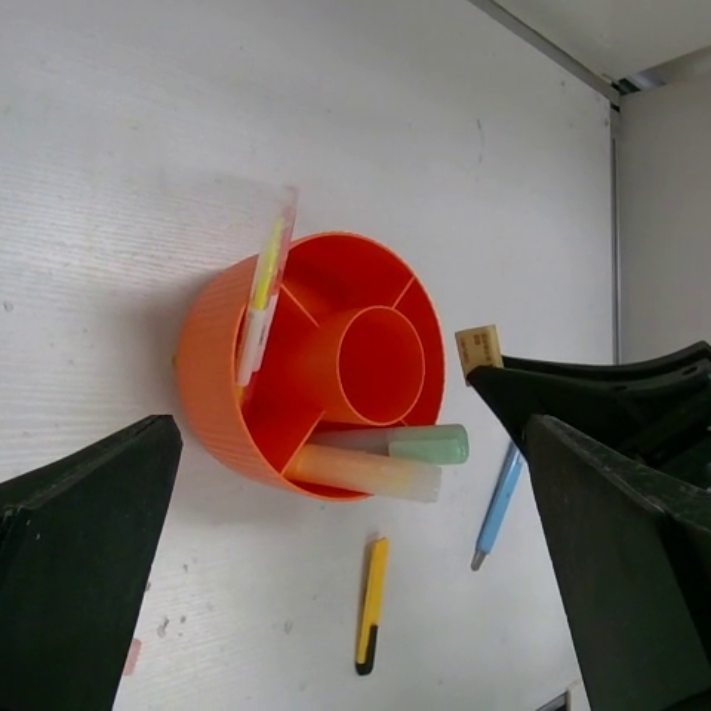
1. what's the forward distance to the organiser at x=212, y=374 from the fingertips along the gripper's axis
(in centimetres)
9.7
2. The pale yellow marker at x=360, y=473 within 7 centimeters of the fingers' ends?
No.
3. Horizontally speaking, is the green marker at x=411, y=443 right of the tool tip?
Yes.
